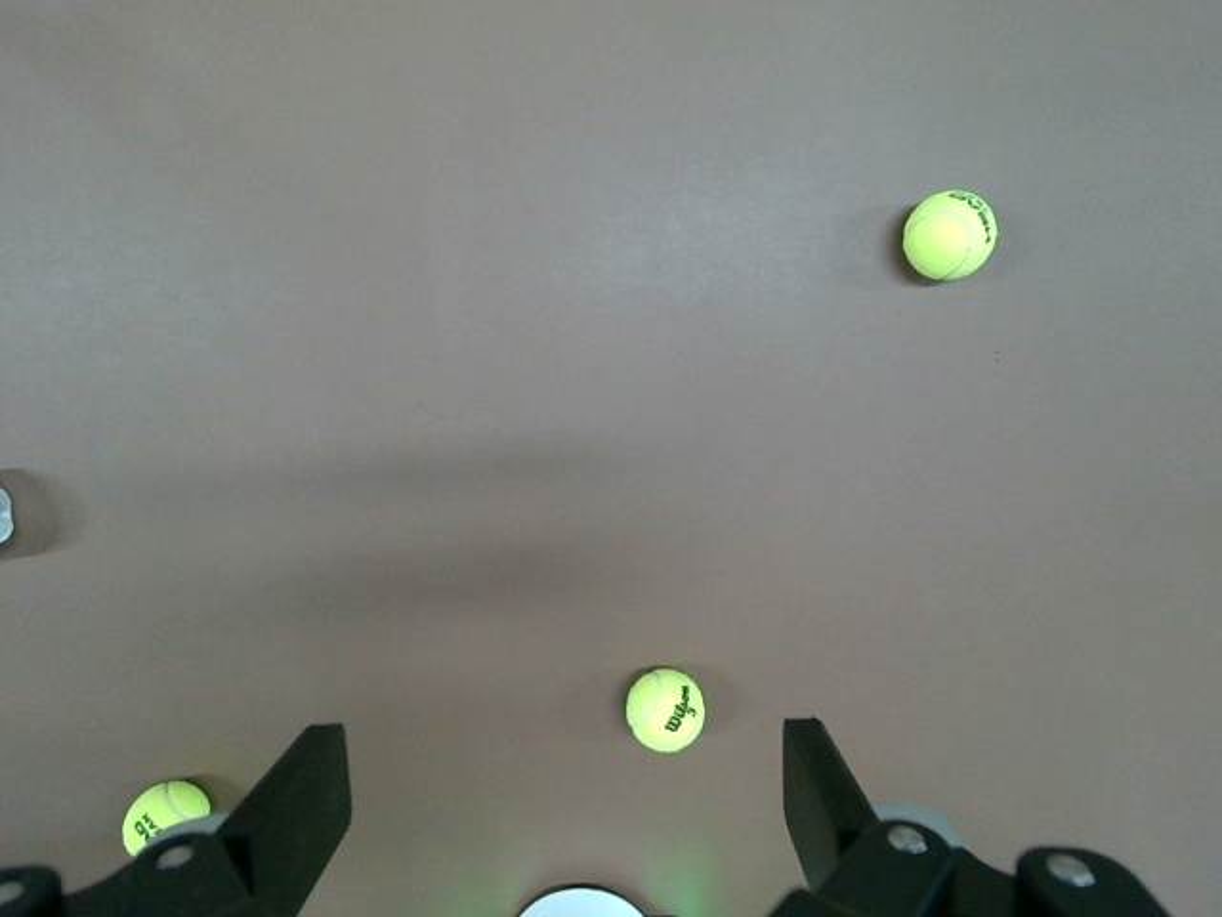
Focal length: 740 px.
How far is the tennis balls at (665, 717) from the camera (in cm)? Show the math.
True size ≈ 7.0 cm
Opposite edges: (665, 667), (665, 753)
Apparent size = 753 − 667 = 86 px
Distance = focal length × true size ÷ apparent size = 740 × 7.0 ÷ 86 = 60.2 cm
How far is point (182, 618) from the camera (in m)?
0.667
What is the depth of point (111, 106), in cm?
58.9
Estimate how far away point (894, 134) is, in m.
0.591
